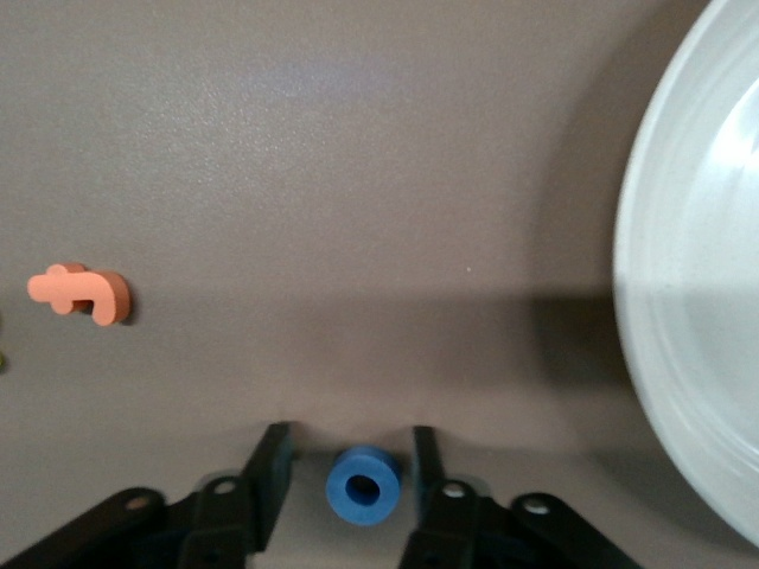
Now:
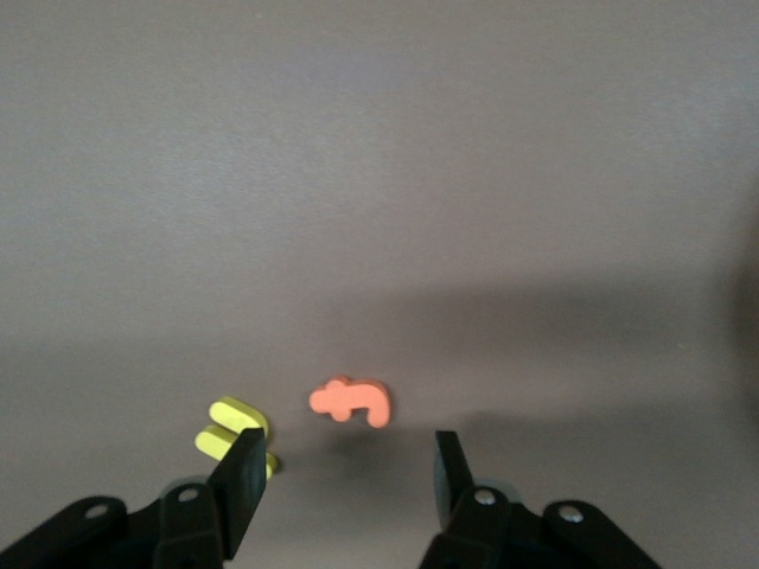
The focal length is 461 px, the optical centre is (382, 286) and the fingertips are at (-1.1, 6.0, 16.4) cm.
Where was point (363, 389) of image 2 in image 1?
[90, 279]
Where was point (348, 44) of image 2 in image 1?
out of view
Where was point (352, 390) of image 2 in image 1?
[77, 278]
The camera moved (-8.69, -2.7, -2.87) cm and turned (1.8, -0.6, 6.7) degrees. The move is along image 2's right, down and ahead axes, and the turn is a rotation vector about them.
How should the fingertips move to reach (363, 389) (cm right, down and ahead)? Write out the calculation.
In image 1: (90, 279)
Lens distortion: small
With the camera's turn undone = (90, 279) rotated by (-1.8, 0.6, -6.7) degrees = (98, 327)
Disparity in x = 98 - 363 = -265 px
Pixels from centre = 98 - 382 = -284 px
Depth = (focal length * move right - pixels from centre * move ahead) / disparity = (461 * (-8.69) - (-284) * (-2.87)) / (-265) = (-4006.09 - 815.08) / (-265) = -4821.17 / (-265) = 18.2 cm
Right of the camera = (x - centre x) * depth / focal length = (363 - 382) * 18.2 / 461 = -0.8 cm
Down from the camera = (y - centre y) * depth / focal length = (389 - 286) * 18.2 / 461 = 4.1 cm
Offset = (right, down, depth) - fingertips = (-0.8, 4.1, 18.2) - (-1.1, 6.0, 16.4) = (0.3, -1.9, 1.8) cm
Between the fingers? no
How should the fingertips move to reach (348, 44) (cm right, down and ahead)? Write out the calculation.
In image 1: out of view, so can't triangulate
Depth by eye ~ 17.5 cm
Right of the camera = (x - centre x) * depth / focal length = (348 - 382) * 17.5 / 461 = -1.3 cm
Down from the camera = (y - centre y) * depth / focal length = (44 - 286) * 17.5 / 461 = -9.2 cm
Offset = (right, down, depth) - fingertips = (-1.3, -9.2, 17.5) - (-1.1, 6.0, 16.4) = (-0.2, -15.2, 1.1) cm
Between the fingers? no
